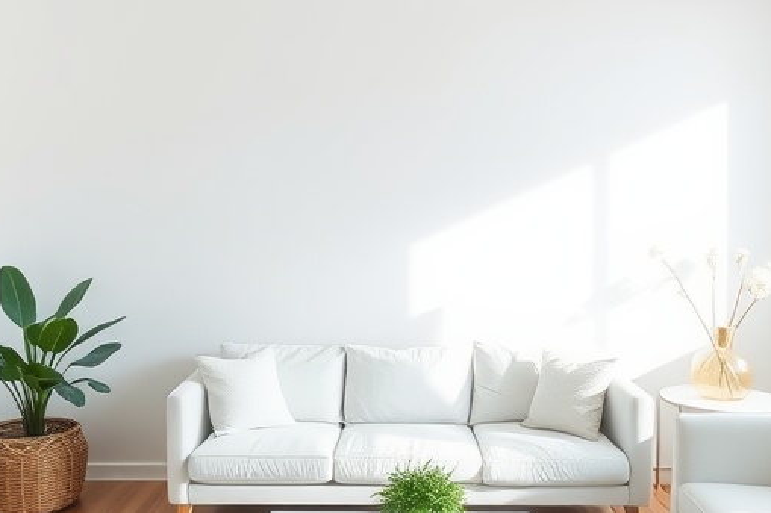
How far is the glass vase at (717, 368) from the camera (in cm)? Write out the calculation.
Edges: (721, 326), (721, 401)
Physical size ≈ 33.6 cm
Size in the image = 401 - 326 = 75 px
Focal length ≈ 1050 px
Distance = focal length × physical size / size in the image = 1050 × 33.6 / 75 = 470.4 cm
